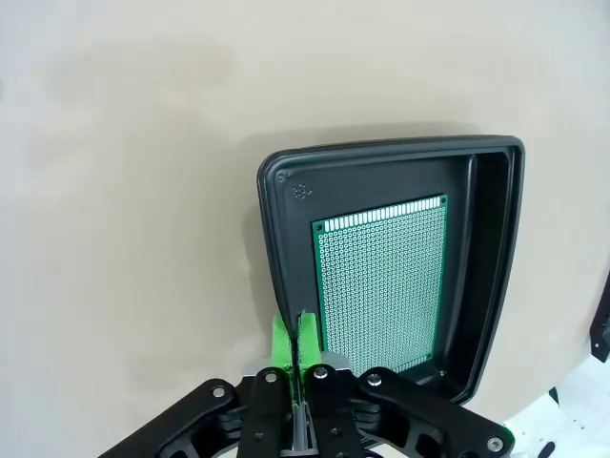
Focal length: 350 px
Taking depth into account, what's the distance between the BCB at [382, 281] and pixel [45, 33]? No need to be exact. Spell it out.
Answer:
one hundred ninety-three millimetres
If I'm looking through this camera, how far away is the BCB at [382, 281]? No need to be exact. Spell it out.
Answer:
one hundred sixty-four millimetres
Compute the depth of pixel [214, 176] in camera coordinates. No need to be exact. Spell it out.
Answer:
one hundred forty millimetres
